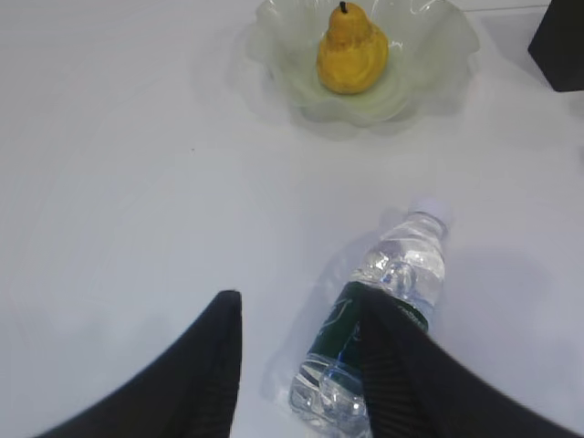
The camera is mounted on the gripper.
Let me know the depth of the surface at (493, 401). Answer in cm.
approximately 7.1 centimeters
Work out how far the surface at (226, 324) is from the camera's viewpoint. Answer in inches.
approximately 3.8 inches
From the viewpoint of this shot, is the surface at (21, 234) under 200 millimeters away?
no
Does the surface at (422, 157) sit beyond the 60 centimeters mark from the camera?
no
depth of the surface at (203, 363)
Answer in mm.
approximately 82 millimeters
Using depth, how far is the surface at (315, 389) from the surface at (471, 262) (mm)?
approximately 170 millimeters
